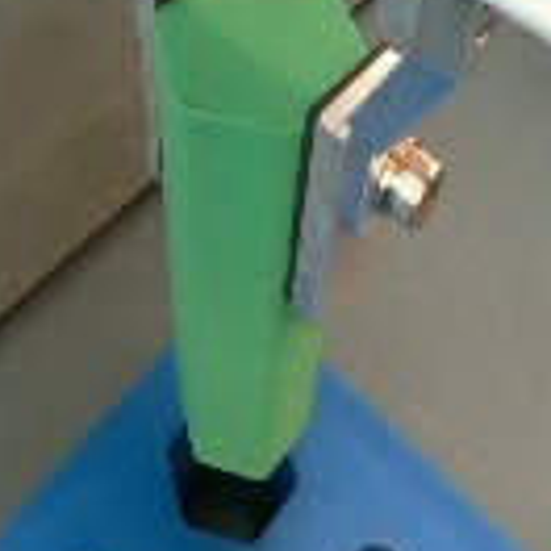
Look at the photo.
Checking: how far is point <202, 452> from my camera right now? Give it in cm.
17.5 cm
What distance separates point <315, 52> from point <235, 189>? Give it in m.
0.024 m
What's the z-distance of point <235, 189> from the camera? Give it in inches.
4.7 in
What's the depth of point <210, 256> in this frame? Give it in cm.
13.1 cm
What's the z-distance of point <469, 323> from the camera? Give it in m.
0.315 m
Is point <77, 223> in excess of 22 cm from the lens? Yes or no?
yes
